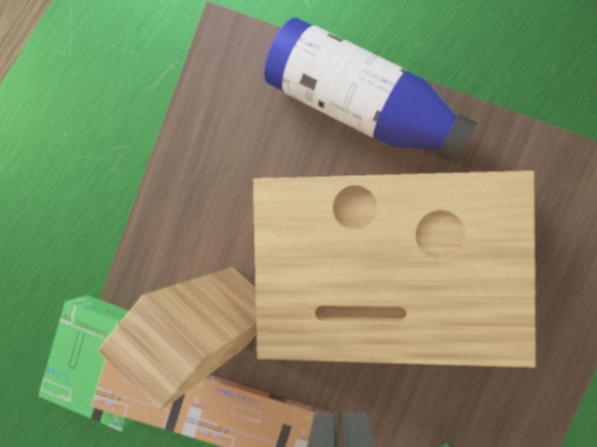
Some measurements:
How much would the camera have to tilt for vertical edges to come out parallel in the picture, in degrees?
About 76 degrees
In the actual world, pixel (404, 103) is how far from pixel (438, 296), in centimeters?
About 12.5cm
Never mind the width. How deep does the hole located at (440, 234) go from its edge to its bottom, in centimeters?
About 0.4cm
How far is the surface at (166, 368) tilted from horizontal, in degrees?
About 0 degrees
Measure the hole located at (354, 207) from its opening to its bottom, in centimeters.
About 0.7cm
